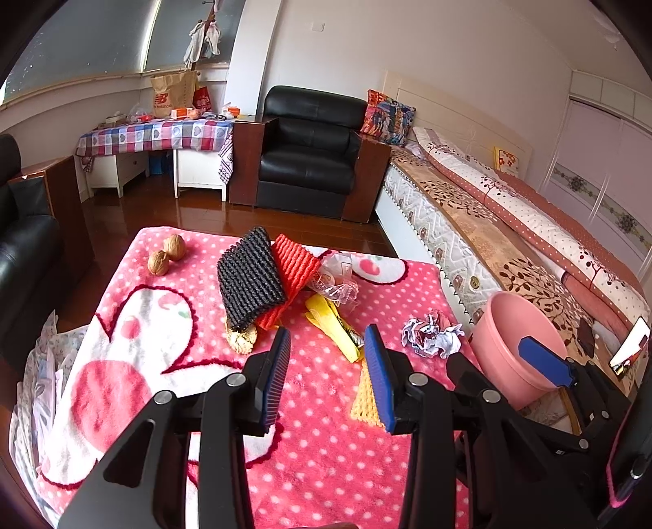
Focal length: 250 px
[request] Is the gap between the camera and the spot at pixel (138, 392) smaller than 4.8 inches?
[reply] No.
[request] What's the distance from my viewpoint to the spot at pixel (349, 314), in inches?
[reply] 13.0 inches.
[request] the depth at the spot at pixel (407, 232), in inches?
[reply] 44.8 inches.
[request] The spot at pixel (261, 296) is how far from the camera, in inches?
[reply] 9.3 inches.
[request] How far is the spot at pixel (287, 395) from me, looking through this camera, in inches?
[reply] 8.8 inches.
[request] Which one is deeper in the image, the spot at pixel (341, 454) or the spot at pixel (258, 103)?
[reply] The spot at pixel (258, 103).
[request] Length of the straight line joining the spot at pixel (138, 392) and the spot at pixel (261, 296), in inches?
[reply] 6.6 inches.
